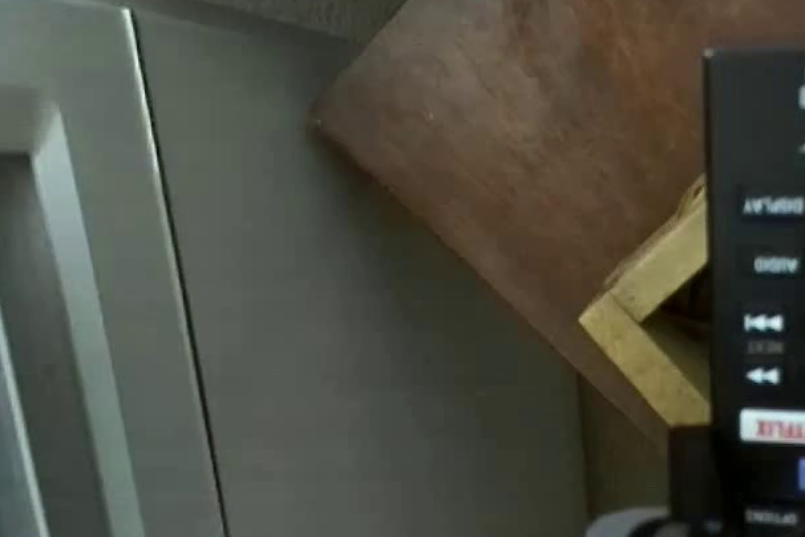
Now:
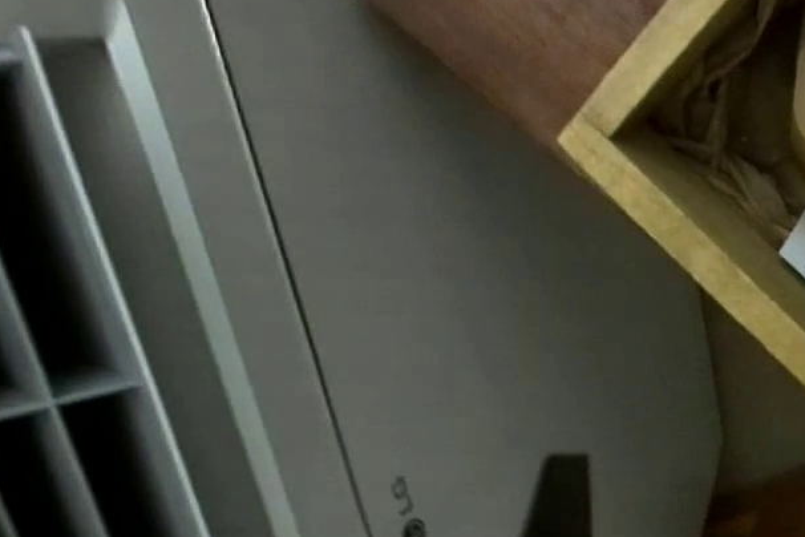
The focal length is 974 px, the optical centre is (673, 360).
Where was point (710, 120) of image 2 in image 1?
[711, 298]
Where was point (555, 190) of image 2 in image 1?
[470, 329]
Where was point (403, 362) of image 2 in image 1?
[314, 525]
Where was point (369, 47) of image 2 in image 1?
[312, 177]
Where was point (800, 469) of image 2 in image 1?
out of view
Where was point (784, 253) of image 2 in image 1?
hidden
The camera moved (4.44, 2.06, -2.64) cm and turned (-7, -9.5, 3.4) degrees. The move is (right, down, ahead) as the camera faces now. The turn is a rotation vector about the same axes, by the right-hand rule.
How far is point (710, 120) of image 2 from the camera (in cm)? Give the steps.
Match in image 1: (711, 298)
Lens distortion: small
Corrected for the turn = (711, 298) rotated by (7, 9.5, -3.4) degrees = (870, 167)
Shift in x = 870 - 710 = 160 px
Pixels from centre = 870 - 673 = 197 px
Depth = (focal length * move right - pixels from centre * move ahead) / shift = (974 * 4.44 - 197 * (-2.64)) / 160 = (4324.56 - (-520.08)) / 160 = 4844.64 / 160 = 30.3 cm
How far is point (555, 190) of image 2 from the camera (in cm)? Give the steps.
Match in image 1: (470, 329)
Lens distortion: small
Corrected for the turn = (470, 329) rotated by (7, 9.5, -3.4) degrees = (628, 218)
Shift in x = 628 - 555 = 73 px
Pixels from centre = 628 - 673 = -45 px
Depth = (focal length * move right - pixels from centre * move ahead) / shift = (974 * 4.44 - (-45) * (-2.64)) / 73 = (4324.56 - 118.8) / 73 = 4205.76 / 73 = 57.6 cm
